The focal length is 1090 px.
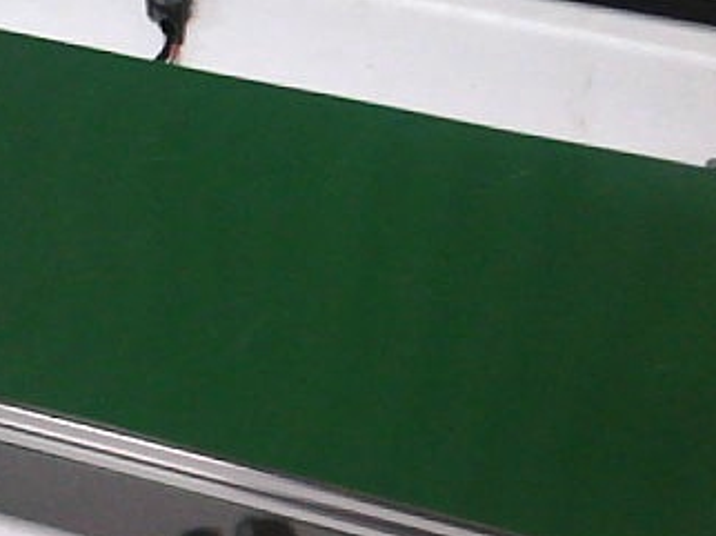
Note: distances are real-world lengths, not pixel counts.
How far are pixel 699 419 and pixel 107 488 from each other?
16.7 cm

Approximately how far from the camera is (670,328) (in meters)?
0.330

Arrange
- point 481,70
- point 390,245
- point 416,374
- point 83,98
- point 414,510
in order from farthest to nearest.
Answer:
point 481,70, point 83,98, point 390,245, point 416,374, point 414,510

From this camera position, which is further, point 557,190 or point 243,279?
point 557,190

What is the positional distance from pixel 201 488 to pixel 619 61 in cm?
31.2

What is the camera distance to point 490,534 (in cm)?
28.5

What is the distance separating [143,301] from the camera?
32.0cm

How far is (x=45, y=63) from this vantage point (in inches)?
15.11

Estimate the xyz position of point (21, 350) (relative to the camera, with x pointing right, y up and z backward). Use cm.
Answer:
(-9.6, -2.3, -30.5)

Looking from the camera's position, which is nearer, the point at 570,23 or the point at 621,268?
the point at 621,268

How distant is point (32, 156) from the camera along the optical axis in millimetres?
355

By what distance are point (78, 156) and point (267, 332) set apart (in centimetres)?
9.5

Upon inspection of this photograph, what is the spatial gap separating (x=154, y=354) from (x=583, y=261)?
5.24 inches

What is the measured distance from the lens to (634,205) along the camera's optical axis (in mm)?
360

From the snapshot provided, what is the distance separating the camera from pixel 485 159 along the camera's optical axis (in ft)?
1.211

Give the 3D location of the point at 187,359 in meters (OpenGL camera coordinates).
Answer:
(-0.048, -0.026, -0.308)

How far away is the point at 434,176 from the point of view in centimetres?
36.2

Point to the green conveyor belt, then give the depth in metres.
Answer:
[256, 270], 0.331 metres
